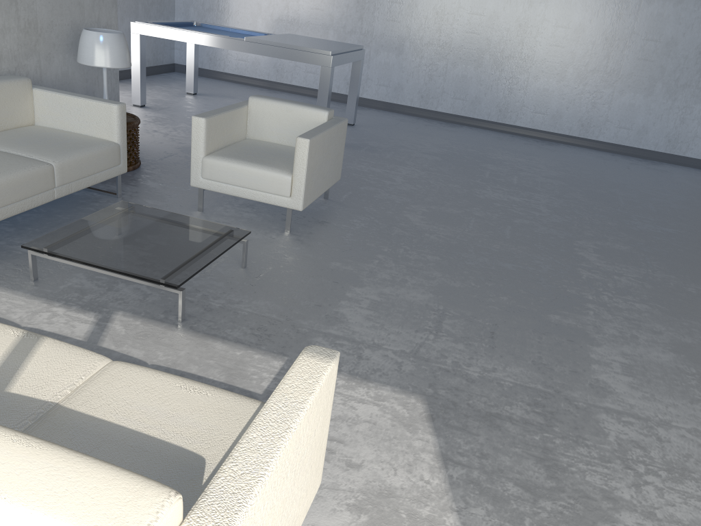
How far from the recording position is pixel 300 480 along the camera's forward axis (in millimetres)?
1395

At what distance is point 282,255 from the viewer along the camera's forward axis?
3398 mm

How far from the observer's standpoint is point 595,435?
7.51 feet

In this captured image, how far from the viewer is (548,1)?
7.01 m

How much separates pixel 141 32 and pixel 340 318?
4491mm

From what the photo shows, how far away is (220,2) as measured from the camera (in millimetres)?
8072

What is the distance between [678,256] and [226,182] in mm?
3144

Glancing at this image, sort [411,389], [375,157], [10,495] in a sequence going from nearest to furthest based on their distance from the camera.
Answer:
[10,495]
[411,389]
[375,157]

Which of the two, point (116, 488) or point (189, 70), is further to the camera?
point (189, 70)

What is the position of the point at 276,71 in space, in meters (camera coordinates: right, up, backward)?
(-0.99, 2.58, -8.20)

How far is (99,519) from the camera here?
893 millimetres

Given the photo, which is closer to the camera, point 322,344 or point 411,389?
point 411,389

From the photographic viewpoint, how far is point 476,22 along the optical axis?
7299mm

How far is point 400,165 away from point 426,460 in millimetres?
3822

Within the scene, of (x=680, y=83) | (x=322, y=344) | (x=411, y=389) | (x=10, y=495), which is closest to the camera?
(x=10, y=495)

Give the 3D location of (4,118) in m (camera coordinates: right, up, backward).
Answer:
(-2.04, 0.85, -3.58)

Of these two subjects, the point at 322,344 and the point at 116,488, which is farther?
the point at 322,344

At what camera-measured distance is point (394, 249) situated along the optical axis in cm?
370

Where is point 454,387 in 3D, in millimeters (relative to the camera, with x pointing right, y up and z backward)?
(423, -503, -2459)

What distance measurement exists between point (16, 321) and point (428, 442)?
171cm

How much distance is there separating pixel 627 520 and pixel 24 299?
2.48 metres

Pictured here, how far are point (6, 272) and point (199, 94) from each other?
16.3 feet

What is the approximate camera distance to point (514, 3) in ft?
23.3
